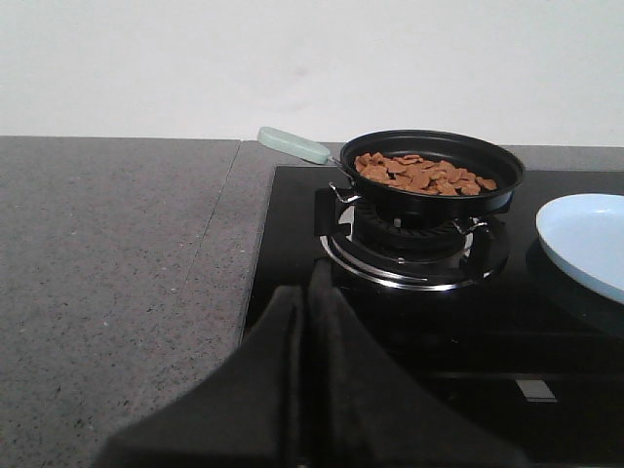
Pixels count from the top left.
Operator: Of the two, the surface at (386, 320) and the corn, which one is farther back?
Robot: not visible
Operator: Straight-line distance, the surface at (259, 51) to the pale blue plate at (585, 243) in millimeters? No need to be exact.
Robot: 463
